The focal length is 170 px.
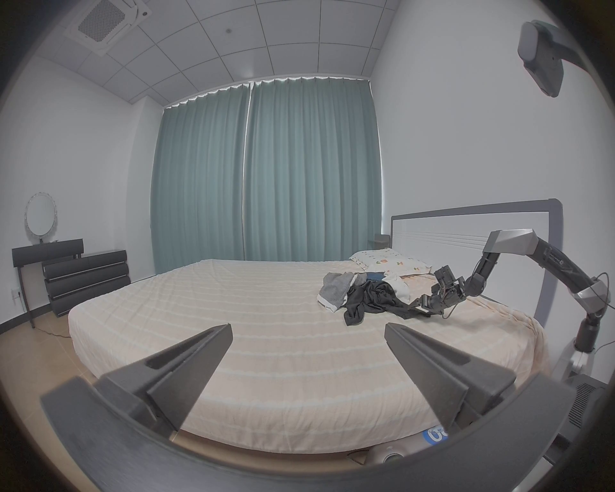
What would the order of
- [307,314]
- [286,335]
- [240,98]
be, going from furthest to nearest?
[240,98] > [307,314] > [286,335]

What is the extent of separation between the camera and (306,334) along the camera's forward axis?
1.620 ft

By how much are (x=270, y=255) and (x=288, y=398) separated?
1.81 metres

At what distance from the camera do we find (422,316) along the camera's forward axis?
534 mm

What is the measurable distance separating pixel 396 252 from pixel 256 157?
6.301ft

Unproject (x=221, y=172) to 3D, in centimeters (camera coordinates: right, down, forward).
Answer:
(-109.7, -95.6, 191.1)

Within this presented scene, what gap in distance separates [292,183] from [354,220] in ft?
2.86

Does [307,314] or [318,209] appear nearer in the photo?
[307,314]

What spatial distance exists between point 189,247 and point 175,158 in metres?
1.36

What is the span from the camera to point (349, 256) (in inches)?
79.14

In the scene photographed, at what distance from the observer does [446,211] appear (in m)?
0.82

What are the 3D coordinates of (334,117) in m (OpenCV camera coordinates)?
(0.368, -1.658, 1.796)

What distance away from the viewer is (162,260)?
82.49 inches

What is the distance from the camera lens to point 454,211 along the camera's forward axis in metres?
0.75

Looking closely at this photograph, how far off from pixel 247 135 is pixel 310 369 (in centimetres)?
241.2

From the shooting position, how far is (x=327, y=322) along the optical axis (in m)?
0.57

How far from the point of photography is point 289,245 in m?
2.00

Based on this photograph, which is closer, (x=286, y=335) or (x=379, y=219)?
(x=286, y=335)

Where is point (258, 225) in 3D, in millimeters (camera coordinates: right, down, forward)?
(-583, -250, 1983)

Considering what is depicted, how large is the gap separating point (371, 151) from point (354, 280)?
6.031ft

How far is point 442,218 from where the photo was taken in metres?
0.86

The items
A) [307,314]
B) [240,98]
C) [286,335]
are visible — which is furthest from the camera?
[240,98]

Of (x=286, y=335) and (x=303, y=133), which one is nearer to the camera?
(x=286, y=335)
